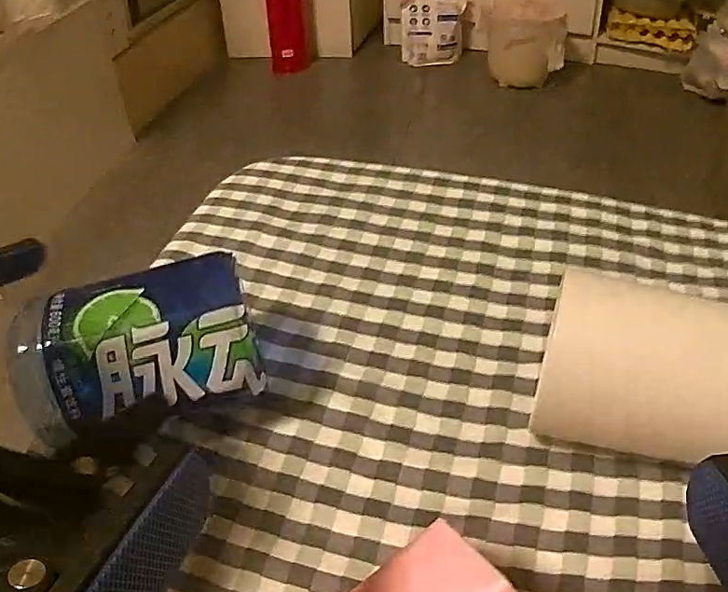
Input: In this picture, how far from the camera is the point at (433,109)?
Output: 59.4 inches
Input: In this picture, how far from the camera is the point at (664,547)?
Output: 7.6 inches
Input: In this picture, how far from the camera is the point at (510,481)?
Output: 8.9 inches
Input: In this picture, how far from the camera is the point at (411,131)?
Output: 56.2 inches
